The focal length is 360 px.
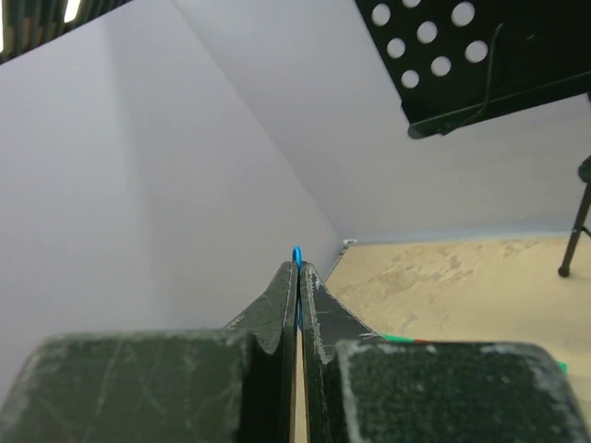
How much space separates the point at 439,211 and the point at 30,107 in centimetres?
97.1

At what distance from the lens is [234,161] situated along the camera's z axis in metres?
1.04

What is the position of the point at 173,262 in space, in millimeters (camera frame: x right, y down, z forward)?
(-325, 89, 910)

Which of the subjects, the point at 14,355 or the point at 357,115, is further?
the point at 357,115

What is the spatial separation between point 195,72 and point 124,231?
47.0cm

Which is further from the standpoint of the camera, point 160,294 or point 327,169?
point 327,169

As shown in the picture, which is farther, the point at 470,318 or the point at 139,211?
the point at 139,211

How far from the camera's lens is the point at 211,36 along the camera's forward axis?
983 millimetres

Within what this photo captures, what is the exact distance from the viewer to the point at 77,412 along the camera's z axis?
30 mm

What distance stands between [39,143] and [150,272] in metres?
0.36

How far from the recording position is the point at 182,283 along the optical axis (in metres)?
0.92

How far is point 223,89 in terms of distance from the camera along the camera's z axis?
1.03 metres

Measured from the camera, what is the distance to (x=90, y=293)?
790mm

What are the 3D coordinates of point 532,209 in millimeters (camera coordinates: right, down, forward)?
(509, -38, 797)

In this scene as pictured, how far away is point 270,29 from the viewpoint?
2.828 feet

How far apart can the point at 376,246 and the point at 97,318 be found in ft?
2.52

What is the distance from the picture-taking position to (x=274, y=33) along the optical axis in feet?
2.83

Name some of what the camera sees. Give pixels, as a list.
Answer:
- bright light strip [74, 9]
